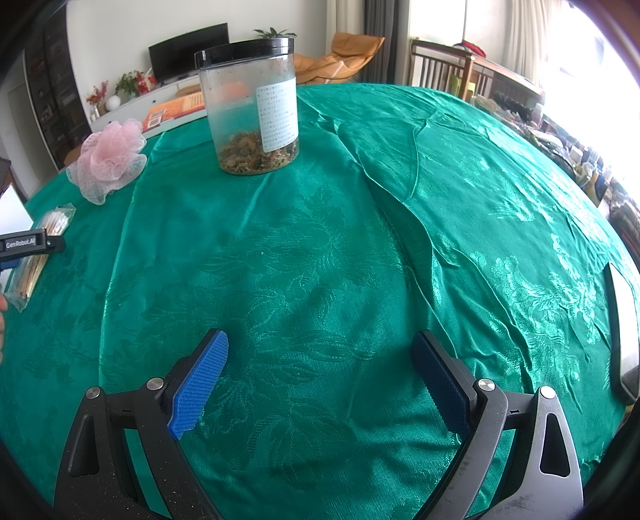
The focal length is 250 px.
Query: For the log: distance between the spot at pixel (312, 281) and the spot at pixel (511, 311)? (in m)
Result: 0.126 m.
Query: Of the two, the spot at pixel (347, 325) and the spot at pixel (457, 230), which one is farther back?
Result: The spot at pixel (457, 230).
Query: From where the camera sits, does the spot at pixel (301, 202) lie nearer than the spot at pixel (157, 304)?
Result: No.
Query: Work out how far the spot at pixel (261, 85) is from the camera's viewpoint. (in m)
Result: 0.145 m.
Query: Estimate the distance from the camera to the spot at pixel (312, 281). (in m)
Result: 0.135 m.
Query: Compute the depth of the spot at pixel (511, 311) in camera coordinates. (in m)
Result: 0.116 m.
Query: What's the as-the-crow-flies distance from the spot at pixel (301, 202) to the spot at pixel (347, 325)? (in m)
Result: 0.098 m.
